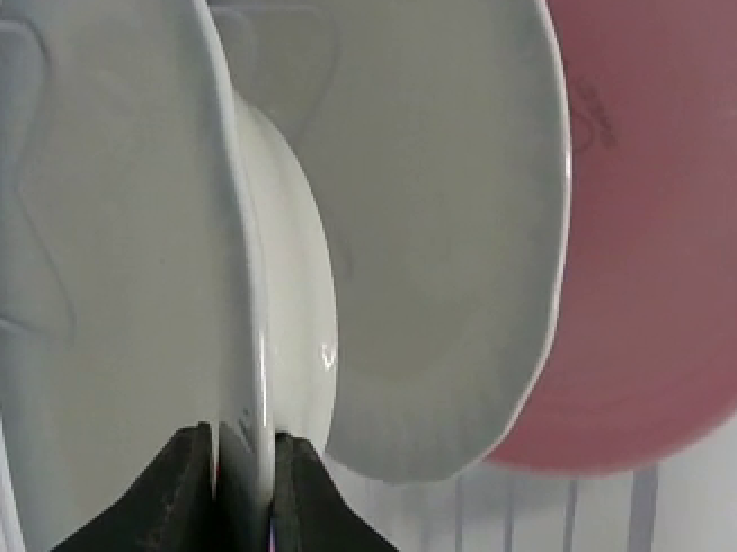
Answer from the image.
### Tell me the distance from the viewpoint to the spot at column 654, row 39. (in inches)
9.1 in

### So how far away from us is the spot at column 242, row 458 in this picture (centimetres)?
12.9 cm

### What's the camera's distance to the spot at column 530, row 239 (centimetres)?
17.7 cm

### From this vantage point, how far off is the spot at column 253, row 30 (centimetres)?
26.5 cm

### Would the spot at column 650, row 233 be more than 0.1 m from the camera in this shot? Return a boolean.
True

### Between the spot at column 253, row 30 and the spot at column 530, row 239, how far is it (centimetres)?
12.8 cm

